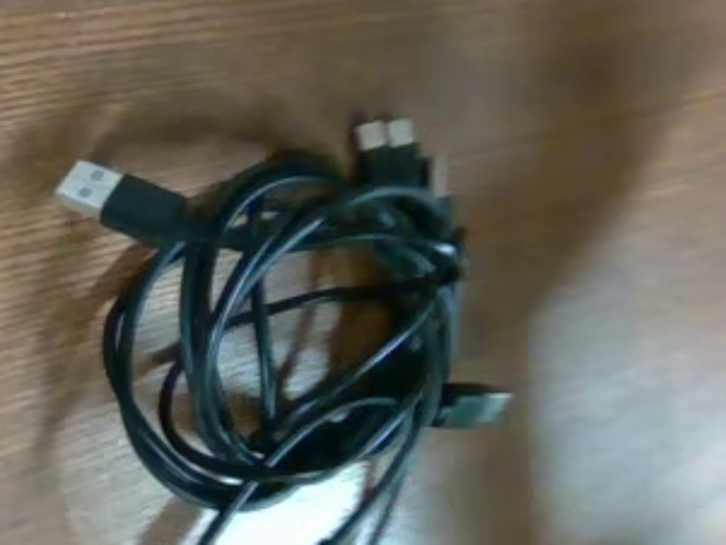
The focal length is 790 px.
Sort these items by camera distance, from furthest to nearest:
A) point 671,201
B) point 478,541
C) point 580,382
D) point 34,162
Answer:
point 671,201, point 580,382, point 478,541, point 34,162

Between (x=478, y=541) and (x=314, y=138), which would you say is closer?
(x=314, y=138)

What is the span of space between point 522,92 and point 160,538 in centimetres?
18.8

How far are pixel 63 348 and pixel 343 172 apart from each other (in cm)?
9.8

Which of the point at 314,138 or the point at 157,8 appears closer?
the point at 157,8

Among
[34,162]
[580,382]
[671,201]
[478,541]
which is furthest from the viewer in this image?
[671,201]

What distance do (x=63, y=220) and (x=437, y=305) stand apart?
11.0 cm

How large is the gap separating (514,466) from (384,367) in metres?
0.089

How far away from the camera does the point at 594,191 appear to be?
313 mm

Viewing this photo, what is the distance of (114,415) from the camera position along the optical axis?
7.90 inches

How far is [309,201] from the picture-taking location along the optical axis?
0.219 metres

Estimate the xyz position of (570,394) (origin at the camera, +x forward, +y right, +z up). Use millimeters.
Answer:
(319, 78, -48)

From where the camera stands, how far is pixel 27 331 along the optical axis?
184 millimetres

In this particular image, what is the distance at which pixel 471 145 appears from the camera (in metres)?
0.271

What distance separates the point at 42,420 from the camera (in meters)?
0.188

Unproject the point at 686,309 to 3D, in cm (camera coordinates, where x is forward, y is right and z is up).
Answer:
(36.0, 13.4, -1.7)

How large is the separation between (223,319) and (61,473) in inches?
2.34

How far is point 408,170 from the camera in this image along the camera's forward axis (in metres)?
0.246

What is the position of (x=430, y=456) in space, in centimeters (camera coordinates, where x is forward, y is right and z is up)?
(27.6, 2.3, -6.4)

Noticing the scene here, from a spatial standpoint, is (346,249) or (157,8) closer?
(157,8)

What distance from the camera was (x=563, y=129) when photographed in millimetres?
297

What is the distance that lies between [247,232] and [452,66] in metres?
0.097

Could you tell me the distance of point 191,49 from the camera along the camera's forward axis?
205mm
